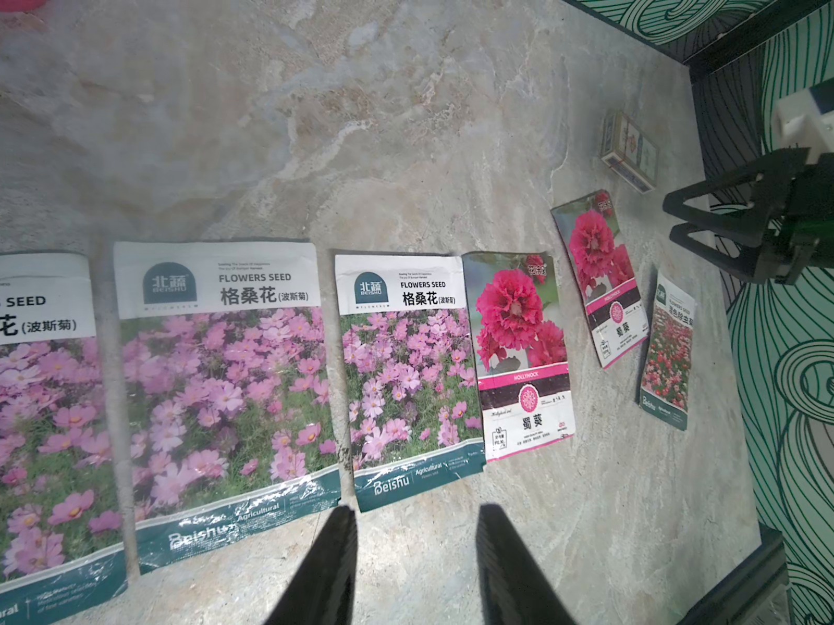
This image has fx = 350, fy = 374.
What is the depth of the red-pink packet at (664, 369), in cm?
44.2
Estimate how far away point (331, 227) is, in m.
0.26
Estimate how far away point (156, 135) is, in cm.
21.6
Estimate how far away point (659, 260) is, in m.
0.47
